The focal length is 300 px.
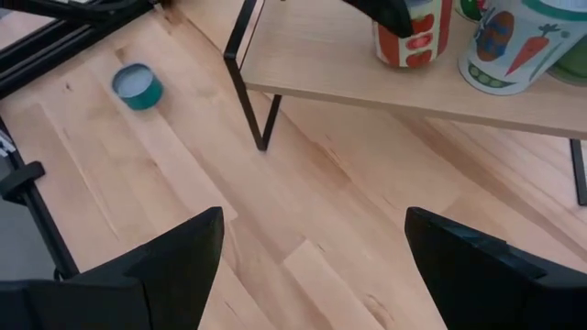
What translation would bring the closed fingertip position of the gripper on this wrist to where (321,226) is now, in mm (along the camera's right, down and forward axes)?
(26, 56, 255)

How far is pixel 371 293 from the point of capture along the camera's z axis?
332 mm

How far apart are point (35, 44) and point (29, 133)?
6.58 inches

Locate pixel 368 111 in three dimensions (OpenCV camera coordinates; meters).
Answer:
(0.108, -0.077, 0.420)

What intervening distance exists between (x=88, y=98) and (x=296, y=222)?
15.22 inches

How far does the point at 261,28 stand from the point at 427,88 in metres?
0.170

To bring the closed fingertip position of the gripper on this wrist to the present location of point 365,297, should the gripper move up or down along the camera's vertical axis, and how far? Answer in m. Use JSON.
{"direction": "down", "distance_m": 0.128}

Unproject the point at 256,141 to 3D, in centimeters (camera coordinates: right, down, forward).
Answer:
(-4.6, -3.2, 38.5)

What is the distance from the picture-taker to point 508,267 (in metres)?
0.064

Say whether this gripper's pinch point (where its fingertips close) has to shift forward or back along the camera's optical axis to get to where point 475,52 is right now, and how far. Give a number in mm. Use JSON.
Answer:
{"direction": "forward", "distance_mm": 129}

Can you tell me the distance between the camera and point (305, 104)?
0.433m

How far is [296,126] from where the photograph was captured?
42.1 cm

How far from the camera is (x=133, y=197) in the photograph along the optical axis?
399mm

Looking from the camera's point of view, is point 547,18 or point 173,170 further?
point 173,170

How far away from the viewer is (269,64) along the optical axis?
281 millimetres

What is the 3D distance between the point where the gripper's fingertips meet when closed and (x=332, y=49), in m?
0.218

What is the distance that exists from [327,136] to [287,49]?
0.153 meters

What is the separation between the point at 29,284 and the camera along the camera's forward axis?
35 mm

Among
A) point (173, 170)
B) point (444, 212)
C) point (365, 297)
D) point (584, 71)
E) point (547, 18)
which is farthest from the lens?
point (173, 170)

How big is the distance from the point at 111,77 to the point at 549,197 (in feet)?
2.117

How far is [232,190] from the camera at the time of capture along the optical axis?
392 millimetres

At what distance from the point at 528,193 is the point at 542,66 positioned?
0.204m

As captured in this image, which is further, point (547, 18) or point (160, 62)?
point (160, 62)

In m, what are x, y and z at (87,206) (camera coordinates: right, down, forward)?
(-0.276, 0.055, 0.399)

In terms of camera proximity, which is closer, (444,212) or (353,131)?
(444,212)

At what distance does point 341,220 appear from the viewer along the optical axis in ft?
1.199

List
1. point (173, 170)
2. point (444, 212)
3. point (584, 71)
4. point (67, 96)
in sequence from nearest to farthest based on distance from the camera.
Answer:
point (584, 71), point (444, 212), point (173, 170), point (67, 96)
